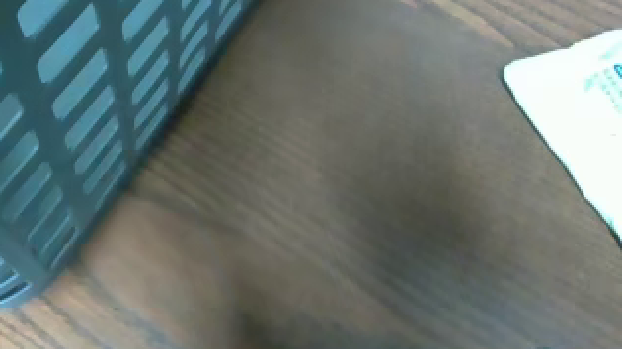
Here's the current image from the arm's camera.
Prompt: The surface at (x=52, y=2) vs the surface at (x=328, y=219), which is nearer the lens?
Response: The surface at (x=52, y=2)

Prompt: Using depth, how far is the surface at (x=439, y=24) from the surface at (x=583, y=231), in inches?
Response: 5.5 inches

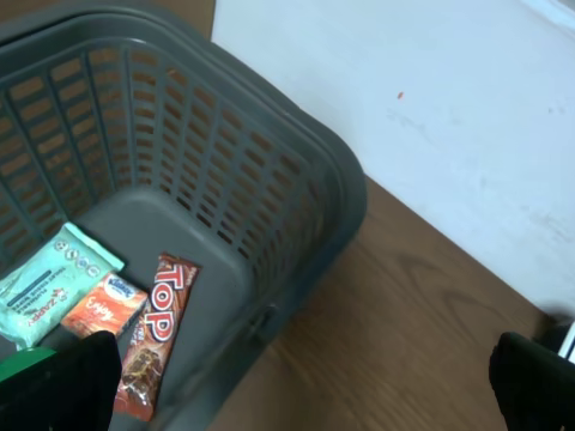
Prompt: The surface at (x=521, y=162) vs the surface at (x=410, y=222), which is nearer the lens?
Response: The surface at (x=521, y=162)

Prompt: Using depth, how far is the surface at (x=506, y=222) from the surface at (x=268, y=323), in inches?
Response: 19.1 inches

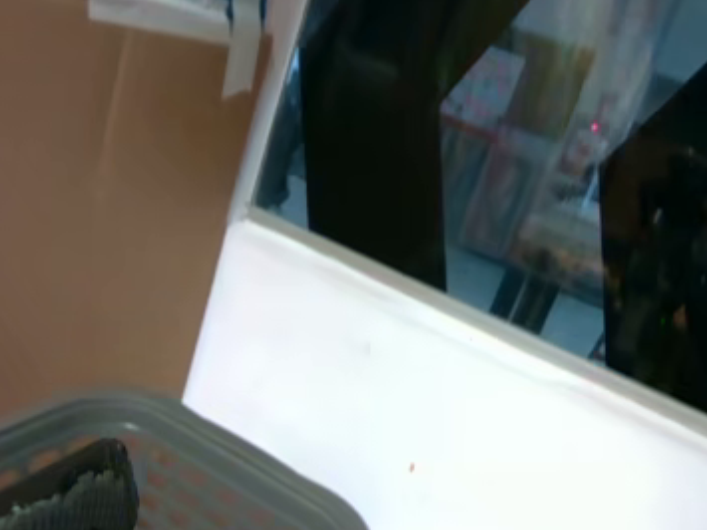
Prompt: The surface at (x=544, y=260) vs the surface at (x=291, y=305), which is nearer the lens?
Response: The surface at (x=544, y=260)

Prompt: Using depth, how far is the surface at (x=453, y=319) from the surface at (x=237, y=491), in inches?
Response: 12.7 inches

